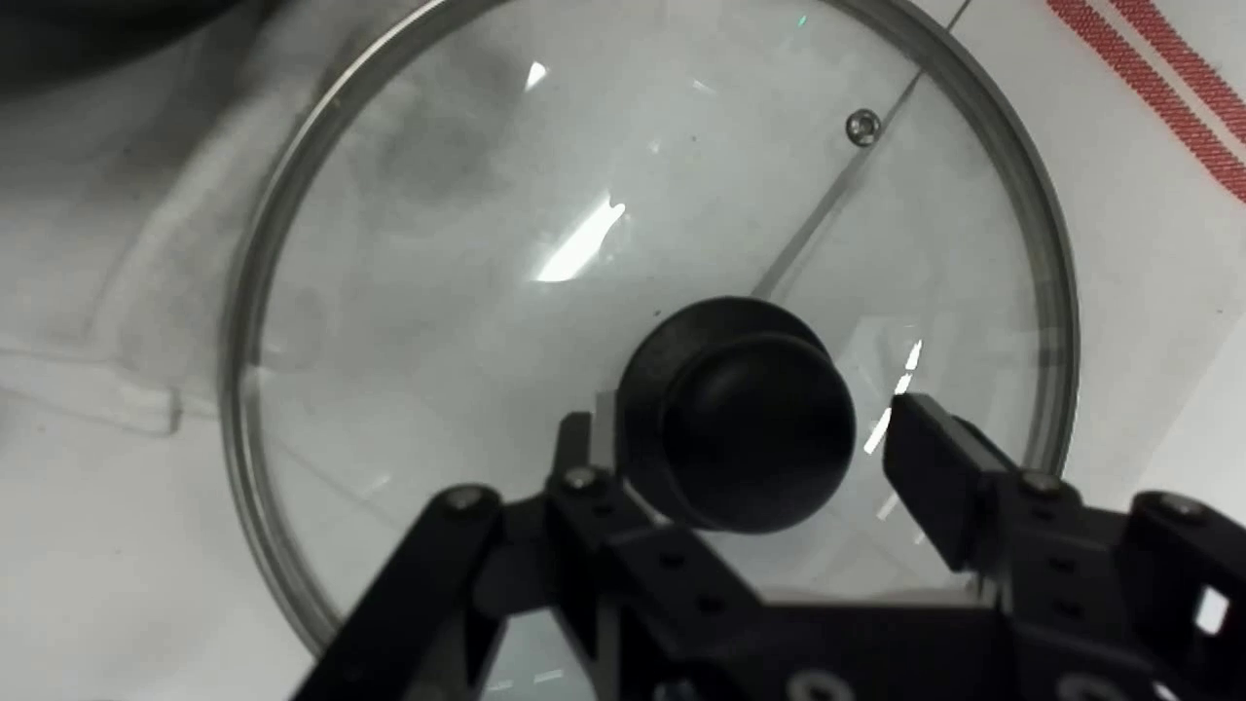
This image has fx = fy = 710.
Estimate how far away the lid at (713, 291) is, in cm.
21.4
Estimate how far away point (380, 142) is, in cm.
19.6
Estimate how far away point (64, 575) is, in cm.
19.8
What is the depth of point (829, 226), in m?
0.220
